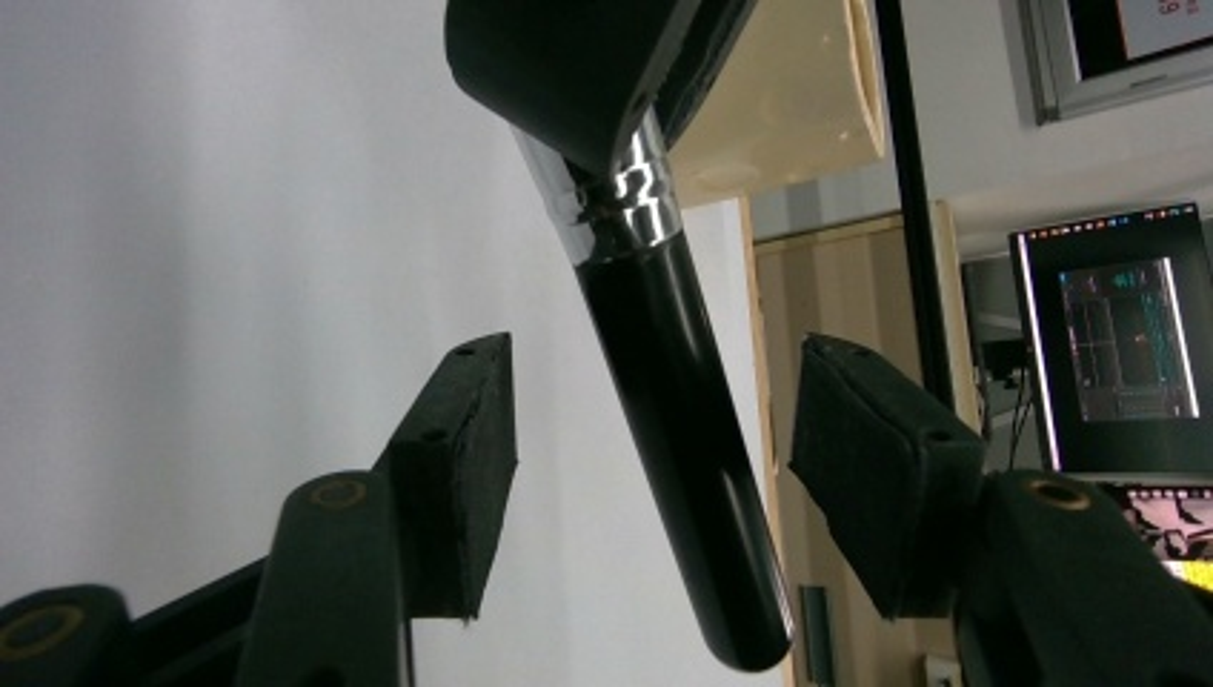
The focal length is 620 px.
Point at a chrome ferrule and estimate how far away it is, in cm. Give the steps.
Pixel: (613, 210)
Endpoints: (543, 201), (672, 172)
Size in the image = sqrt((672 - 543)**2 + (201 - 172)**2) = 132 px
True size ~ 1.9 cm
Depth = focal length * true size / size in the image = 620 * 1.9 / 132 = 8.9 cm
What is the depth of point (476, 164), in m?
0.207
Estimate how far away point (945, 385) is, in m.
1.014
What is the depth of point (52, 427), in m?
0.105
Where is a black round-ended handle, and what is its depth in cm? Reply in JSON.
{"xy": [642, 287], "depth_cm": 8.9}
